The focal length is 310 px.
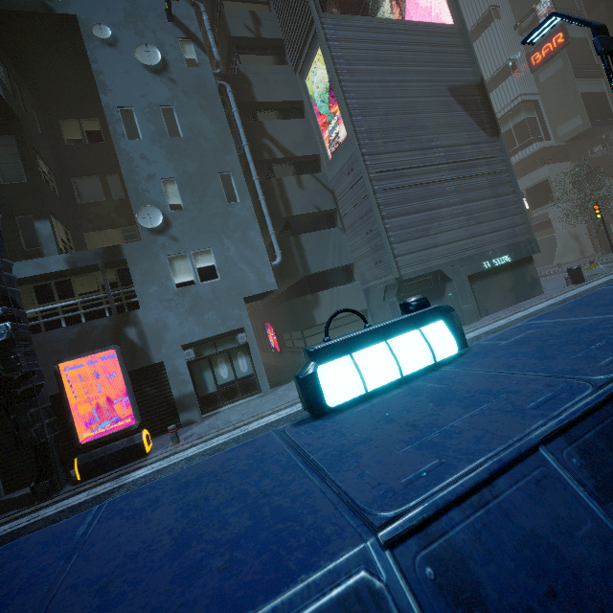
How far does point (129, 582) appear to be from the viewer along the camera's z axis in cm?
94

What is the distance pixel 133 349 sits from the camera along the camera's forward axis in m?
10.8

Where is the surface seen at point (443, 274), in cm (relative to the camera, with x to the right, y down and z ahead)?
(636, -148, 1418)

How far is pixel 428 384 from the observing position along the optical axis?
1.90m

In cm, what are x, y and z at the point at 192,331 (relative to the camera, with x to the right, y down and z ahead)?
(-431, 96, 1155)

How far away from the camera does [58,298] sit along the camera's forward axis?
1112cm

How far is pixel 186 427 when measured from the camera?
1091 cm

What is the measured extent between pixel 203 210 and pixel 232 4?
41.5 feet

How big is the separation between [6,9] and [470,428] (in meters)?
18.5

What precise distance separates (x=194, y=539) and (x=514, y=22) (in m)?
49.8

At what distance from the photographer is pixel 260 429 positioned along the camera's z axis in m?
8.42

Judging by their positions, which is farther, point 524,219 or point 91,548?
point 524,219

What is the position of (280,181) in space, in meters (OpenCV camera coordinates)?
(-1.31, -6.20, 15.20)

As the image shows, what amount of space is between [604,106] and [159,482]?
48.6 m

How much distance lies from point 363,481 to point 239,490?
1.80ft

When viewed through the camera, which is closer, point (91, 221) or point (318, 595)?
point (318, 595)

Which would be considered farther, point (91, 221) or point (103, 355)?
point (91, 221)

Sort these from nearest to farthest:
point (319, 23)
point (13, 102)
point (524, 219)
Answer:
point (13, 102) → point (319, 23) → point (524, 219)

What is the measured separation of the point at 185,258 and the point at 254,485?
11.8m

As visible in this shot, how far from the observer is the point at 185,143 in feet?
40.6

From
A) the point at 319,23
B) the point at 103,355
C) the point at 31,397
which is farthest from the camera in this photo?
the point at 319,23

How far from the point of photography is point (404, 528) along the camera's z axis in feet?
2.80

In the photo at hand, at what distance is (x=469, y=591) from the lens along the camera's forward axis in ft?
2.54
